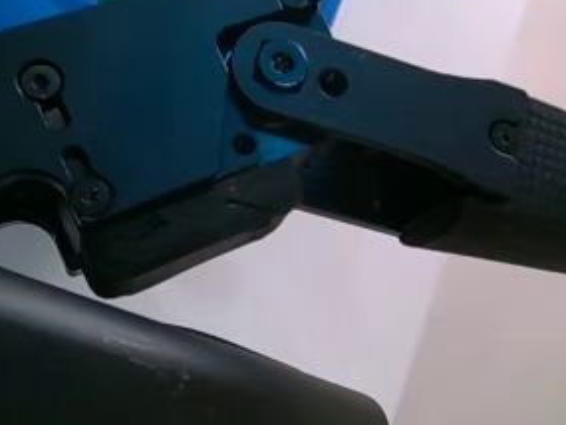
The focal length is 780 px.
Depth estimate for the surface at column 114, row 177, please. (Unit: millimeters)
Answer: 86
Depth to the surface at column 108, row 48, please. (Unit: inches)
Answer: 3.5
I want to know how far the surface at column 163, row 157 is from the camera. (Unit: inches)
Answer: 3.5
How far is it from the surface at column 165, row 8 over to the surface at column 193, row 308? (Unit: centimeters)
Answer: 28.7
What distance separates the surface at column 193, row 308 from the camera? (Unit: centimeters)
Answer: 36.9
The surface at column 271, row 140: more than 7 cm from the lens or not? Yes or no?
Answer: Yes.
